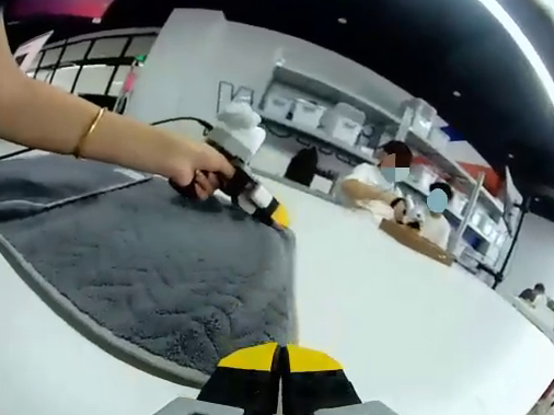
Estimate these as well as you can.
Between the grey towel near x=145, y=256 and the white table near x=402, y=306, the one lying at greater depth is the white table.
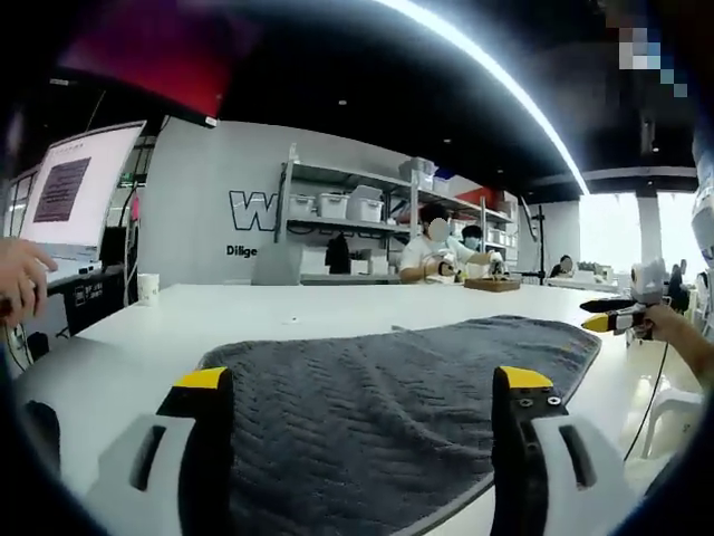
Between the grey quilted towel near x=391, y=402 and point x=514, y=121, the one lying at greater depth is point x=514, y=121.
